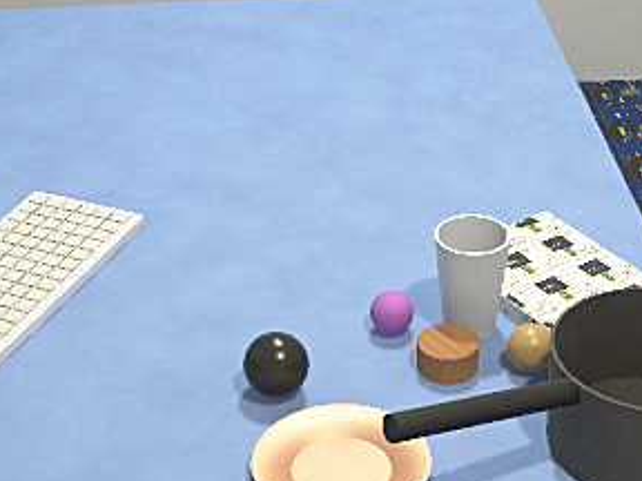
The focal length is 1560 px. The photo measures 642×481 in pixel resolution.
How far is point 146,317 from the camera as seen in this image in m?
1.457

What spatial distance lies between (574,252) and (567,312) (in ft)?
0.755

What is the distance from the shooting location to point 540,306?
1429 mm

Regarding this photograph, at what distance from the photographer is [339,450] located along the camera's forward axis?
1.281 meters

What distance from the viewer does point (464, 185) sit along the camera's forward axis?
65.07 inches

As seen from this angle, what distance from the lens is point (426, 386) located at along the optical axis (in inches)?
53.49

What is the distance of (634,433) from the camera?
1187mm

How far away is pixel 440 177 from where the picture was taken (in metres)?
1.670

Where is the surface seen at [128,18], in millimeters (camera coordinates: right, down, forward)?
(-250, -288, 2036)

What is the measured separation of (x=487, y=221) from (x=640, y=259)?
20.5cm

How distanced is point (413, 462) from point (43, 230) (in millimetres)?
500

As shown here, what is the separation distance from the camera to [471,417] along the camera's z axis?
1.151 meters

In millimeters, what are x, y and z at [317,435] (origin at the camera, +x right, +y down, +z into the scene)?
(-3, 161, 1295)

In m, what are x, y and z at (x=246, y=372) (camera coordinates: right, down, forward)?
(-0.063, 0.113, 1.331)

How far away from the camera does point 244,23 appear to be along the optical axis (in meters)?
2.018
